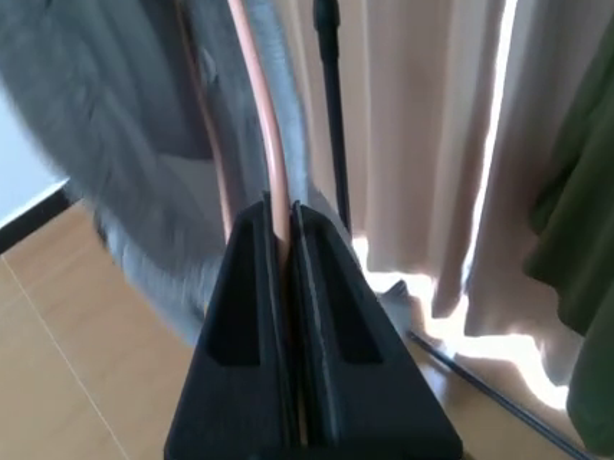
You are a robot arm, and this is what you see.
point (104, 396) distance from lens ... 116.9 cm
farthest of point (121, 316) and point (528, 449) ... Point (121, 316)
camera range to point (502, 46) ... 62.9 cm
